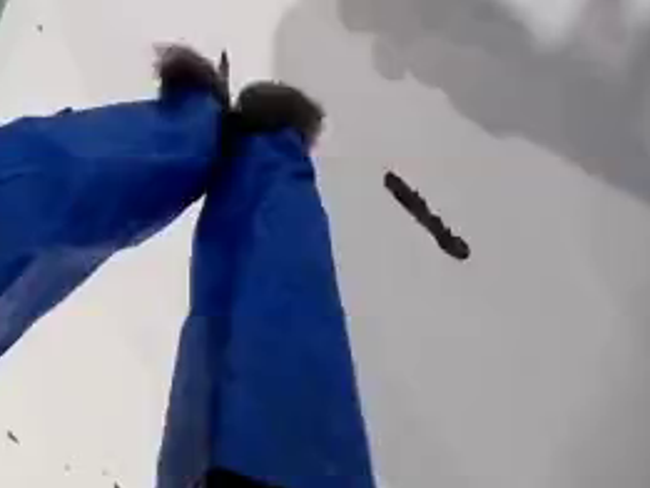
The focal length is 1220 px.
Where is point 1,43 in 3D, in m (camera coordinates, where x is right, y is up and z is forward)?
(-0.091, 0.057, 0.338)

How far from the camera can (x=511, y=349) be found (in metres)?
0.239

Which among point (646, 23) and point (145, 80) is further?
point (145, 80)

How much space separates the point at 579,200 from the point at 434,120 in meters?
0.034

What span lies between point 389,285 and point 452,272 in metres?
0.017

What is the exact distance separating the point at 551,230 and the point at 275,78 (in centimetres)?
7.4

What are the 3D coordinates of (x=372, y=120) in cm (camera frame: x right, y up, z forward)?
(1.0, 2.5, 25.3)

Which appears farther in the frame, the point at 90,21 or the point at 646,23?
the point at 90,21

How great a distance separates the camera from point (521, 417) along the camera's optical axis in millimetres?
239

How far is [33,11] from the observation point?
32.6cm

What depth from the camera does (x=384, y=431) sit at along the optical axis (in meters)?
0.264

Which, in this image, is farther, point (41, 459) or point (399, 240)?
point (41, 459)

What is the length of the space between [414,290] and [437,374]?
18 mm

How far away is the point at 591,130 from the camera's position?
8.66 inches

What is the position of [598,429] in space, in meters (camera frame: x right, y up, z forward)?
(0.050, -0.034, 0.229)

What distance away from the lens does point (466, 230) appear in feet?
0.790

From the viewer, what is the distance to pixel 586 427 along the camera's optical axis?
0.756ft

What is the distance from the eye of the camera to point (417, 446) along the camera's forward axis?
0.849ft

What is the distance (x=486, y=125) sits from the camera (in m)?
0.234

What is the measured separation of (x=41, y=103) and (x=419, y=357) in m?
0.139

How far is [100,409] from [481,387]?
129mm
